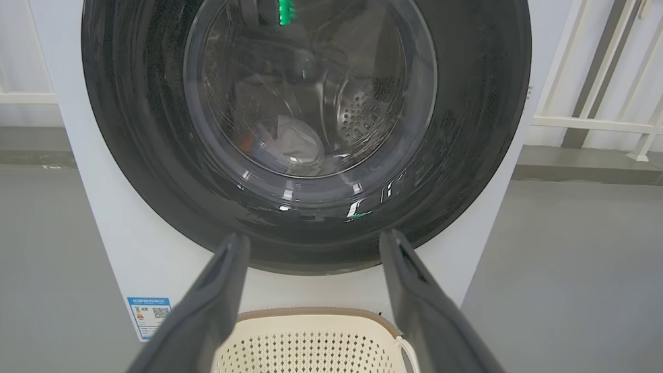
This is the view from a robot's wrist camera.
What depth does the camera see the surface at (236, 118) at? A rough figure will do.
0.39 m
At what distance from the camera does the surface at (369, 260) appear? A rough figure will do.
0.44 m
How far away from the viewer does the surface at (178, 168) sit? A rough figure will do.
0.37 m
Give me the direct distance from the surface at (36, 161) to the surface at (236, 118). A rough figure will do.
0.91 m
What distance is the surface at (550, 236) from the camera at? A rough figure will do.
0.91 m
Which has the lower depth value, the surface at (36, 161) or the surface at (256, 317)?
the surface at (256, 317)
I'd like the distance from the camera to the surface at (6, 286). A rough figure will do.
0.60 m
